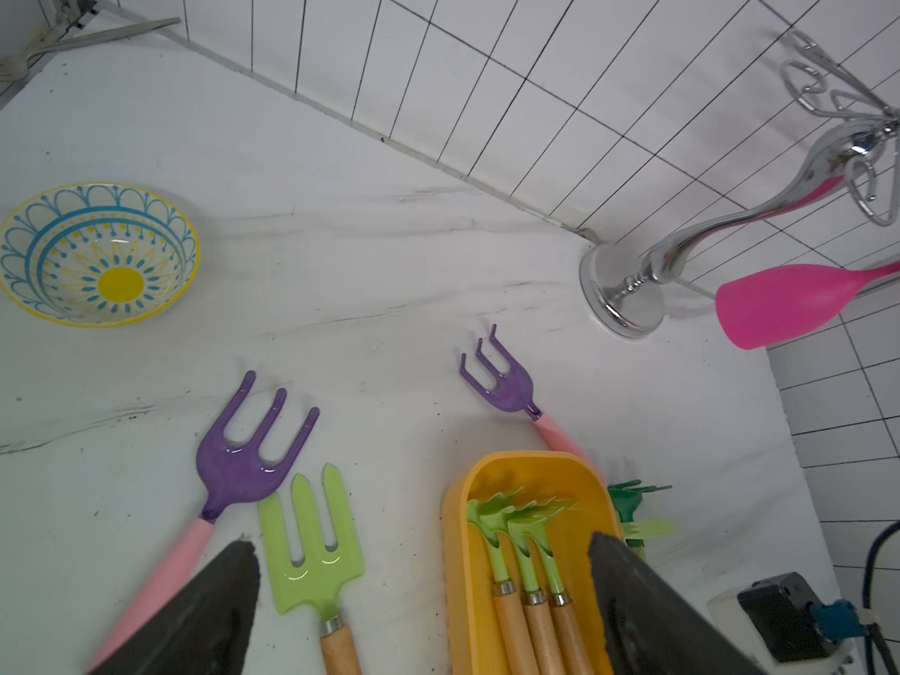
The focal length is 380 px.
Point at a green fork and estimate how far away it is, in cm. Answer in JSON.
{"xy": [307, 582], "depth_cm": 30.0}
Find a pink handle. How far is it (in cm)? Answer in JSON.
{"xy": [172, 572], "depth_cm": 27.1}
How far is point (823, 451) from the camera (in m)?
0.60
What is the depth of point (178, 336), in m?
0.33
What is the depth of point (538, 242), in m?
0.57
